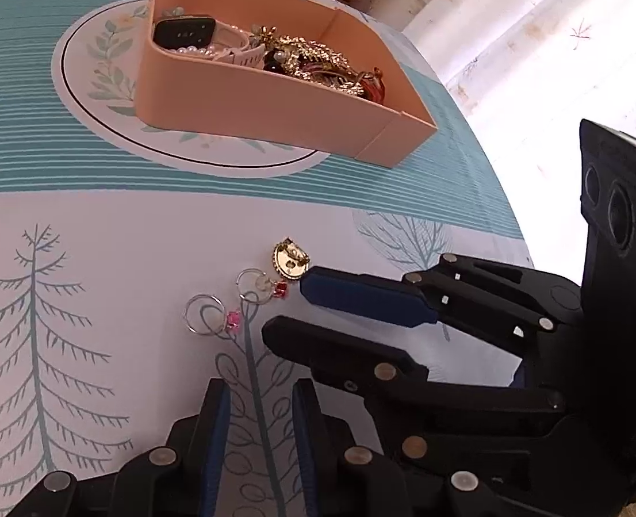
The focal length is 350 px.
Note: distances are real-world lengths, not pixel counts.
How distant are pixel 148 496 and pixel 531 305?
0.522 ft

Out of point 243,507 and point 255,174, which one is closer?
point 243,507

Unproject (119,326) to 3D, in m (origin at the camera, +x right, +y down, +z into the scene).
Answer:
(-0.073, 0.024, 0.113)

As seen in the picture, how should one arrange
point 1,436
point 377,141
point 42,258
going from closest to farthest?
1. point 1,436
2. point 42,258
3. point 377,141

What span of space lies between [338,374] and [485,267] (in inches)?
3.79

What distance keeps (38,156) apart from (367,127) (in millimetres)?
178

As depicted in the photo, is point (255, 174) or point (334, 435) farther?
point (255, 174)

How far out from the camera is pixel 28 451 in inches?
2.98

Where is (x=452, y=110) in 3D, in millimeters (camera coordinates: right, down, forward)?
(173, -186, 395)

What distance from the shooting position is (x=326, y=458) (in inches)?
2.93

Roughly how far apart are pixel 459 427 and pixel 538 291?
86mm

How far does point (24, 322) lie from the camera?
0.093 m

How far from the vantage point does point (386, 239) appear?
0.212 m

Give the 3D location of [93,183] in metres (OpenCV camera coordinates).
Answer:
(-0.096, -0.035, 0.129)

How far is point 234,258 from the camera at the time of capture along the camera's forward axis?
15.2 centimetres

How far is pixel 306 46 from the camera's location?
0.232m

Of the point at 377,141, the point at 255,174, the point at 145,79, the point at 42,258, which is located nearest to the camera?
the point at 42,258

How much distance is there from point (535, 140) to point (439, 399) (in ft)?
1.563

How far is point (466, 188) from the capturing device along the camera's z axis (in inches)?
12.25

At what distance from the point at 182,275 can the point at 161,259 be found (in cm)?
1.1

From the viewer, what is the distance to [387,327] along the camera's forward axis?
0.184 metres

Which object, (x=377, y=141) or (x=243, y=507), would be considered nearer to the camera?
(x=243, y=507)

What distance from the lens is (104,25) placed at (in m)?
0.171
